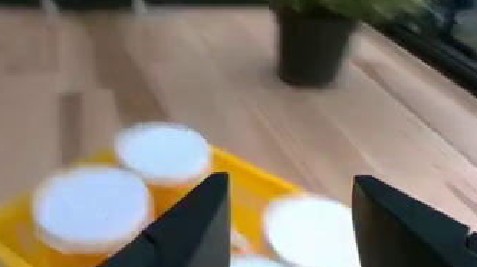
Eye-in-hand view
1. Is the white cap at <91, 205> more than 9 centimetres wide, edge to edge? (Y/N)
N
